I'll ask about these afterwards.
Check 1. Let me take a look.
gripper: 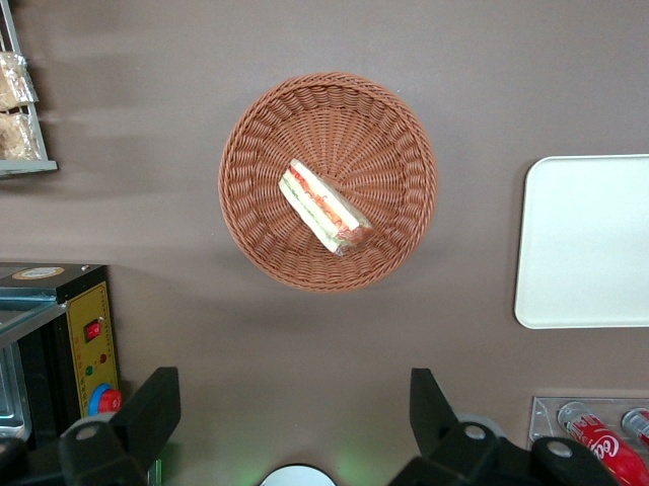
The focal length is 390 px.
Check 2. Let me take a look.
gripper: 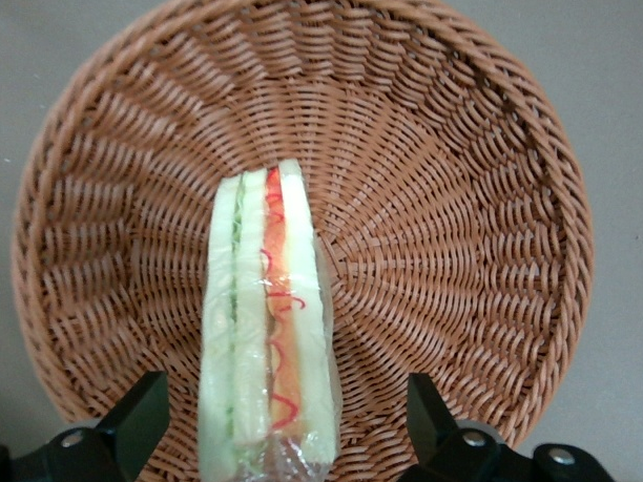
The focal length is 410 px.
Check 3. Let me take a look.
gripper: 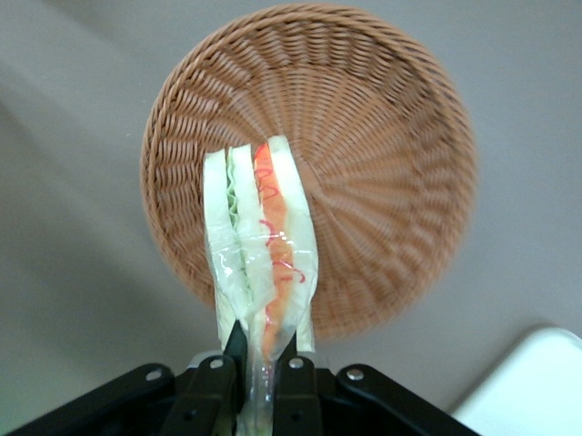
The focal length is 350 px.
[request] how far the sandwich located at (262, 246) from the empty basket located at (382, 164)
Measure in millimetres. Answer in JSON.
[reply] {"answer_mm": 219}
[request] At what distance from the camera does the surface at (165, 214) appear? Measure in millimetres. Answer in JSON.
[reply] {"answer_mm": 333}
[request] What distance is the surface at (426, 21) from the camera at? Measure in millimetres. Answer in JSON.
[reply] {"answer_mm": 324}
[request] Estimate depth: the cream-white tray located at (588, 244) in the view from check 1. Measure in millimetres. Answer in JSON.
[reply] {"answer_mm": 589}
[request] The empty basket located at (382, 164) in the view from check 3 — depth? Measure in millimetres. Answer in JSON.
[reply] {"answer_mm": 334}
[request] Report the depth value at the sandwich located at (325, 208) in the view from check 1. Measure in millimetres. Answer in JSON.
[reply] {"answer_mm": 486}
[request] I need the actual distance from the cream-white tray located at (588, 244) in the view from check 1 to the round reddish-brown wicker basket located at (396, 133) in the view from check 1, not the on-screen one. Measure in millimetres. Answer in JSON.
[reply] {"answer_mm": 341}
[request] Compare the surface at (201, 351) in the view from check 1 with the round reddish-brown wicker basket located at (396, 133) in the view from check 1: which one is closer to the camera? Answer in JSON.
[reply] {"answer": "round reddish-brown wicker basket located at (396, 133) in the view from check 1"}
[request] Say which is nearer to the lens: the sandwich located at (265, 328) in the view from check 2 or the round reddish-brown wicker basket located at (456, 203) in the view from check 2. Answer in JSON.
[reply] {"answer": "sandwich"}
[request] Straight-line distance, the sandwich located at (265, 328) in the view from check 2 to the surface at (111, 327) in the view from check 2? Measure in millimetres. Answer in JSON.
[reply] {"answer_mm": 125}
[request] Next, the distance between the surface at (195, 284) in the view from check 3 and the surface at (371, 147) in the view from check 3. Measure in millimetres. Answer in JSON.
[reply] {"answer_mm": 211}
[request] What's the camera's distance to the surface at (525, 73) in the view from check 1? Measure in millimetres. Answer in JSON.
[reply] {"answer_mm": 538}
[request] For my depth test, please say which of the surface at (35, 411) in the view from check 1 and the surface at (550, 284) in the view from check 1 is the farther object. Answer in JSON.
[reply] {"answer": "surface at (550, 284) in the view from check 1"}
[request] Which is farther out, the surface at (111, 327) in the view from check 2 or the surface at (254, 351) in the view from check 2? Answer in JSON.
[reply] {"answer": "surface at (111, 327) in the view from check 2"}
